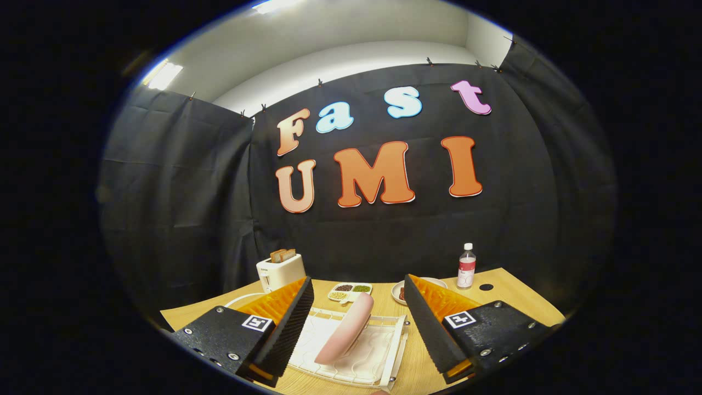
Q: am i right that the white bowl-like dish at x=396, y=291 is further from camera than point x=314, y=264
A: no
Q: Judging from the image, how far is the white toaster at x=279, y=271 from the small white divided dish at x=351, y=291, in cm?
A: 26.2
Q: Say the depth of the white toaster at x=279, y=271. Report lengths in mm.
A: 532
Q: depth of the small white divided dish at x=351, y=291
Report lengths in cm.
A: 57.6
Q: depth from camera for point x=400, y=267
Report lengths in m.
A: 0.699
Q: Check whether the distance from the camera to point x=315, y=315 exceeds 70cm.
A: no
